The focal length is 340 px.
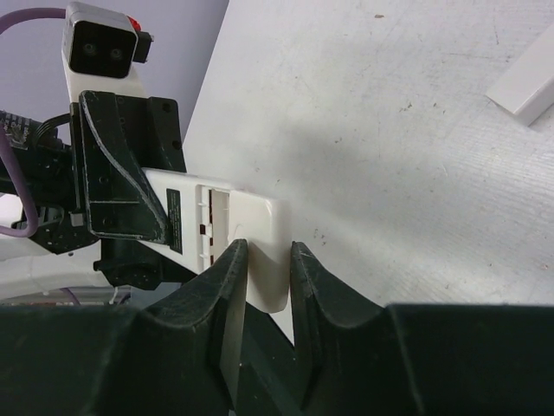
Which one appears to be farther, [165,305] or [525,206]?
[525,206]

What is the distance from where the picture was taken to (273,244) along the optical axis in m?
0.140

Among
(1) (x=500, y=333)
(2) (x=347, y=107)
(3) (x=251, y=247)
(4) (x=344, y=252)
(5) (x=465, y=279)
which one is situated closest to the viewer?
(1) (x=500, y=333)

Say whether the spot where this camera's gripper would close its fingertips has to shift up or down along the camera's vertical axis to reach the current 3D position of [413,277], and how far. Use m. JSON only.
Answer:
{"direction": "down", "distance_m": 0.038}

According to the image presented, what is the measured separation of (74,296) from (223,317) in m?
0.848

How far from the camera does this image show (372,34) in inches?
13.62

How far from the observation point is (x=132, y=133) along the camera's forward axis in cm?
25.4

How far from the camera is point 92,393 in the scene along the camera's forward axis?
0.100ft

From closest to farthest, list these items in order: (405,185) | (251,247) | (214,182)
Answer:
1. (251,247)
2. (214,182)
3. (405,185)

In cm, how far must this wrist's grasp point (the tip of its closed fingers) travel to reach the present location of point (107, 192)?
14.7

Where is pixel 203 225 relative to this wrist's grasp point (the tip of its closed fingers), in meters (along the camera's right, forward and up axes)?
(-0.035, 0.031, 0.009)

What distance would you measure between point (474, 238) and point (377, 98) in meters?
0.160

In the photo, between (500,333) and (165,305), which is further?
(165,305)

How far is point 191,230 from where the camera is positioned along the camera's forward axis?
0.185 m

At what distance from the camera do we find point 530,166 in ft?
0.728

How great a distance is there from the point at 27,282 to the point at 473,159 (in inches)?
19.96

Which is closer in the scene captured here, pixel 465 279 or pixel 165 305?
pixel 165 305

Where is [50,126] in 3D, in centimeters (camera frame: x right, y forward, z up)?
(-19.0, 28.5, 6.7)

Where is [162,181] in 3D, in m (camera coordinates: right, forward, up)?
(-0.067, 0.202, 0.015)

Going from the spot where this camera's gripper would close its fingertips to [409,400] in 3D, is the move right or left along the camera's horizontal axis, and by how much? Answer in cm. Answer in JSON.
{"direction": "right", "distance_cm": 1.6}

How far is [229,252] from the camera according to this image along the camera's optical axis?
0.415ft

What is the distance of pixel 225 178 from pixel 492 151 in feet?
1.238

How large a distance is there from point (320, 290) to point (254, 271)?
2.47 inches

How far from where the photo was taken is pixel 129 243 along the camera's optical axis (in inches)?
17.95

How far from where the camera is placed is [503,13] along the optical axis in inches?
9.83

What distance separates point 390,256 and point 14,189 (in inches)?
13.14

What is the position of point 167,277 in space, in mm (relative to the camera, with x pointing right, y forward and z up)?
(-159, 503, -105)
